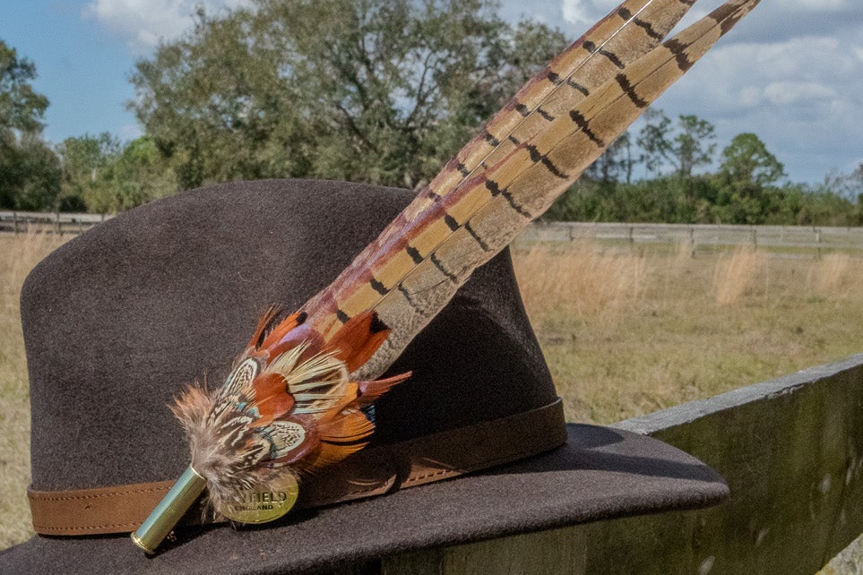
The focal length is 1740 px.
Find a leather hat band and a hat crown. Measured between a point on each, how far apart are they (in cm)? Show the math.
Leather hat band: pixel (322, 480), depth ≈ 60.7 cm
Hat crown: pixel (213, 306), depth ≈ 64.5 cm
Gap across the image ≈ 7.4 cm
Depth gap = 64.5 − 60.7 = 3.8 cm
Distance = √(gap across the image² + depth gap²) = √(7.4² + 3.8²) = 8.3 cm
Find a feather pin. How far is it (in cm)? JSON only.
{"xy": [446, 238], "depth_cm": 58.7}
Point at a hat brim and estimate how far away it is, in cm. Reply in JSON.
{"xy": [313, 534], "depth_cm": 58.3}
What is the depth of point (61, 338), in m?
0.686
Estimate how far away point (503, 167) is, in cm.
58.7
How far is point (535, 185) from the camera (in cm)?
58.0
